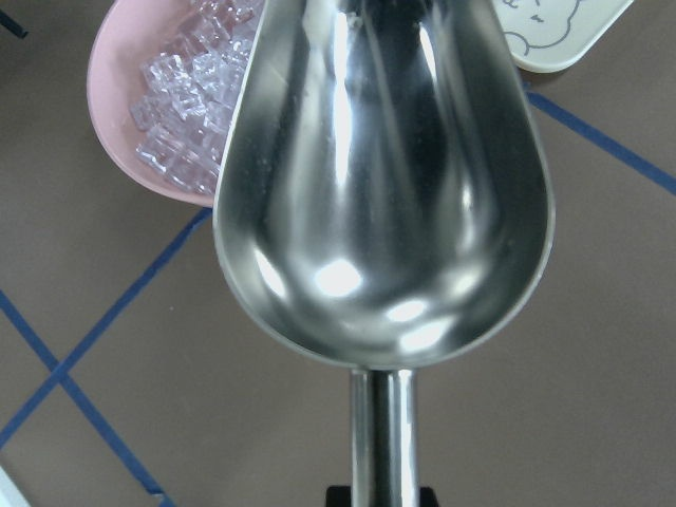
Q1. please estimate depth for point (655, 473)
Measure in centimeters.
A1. 29.5 centimeters

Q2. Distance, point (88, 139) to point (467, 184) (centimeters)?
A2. 40.3 centimeters

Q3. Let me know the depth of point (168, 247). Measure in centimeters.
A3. 39.2 centimeters

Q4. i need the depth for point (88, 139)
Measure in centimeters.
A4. 43.1 centimeters

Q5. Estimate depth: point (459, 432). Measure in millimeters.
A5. 321 millimeters

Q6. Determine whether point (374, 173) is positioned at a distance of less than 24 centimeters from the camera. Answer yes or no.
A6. yes

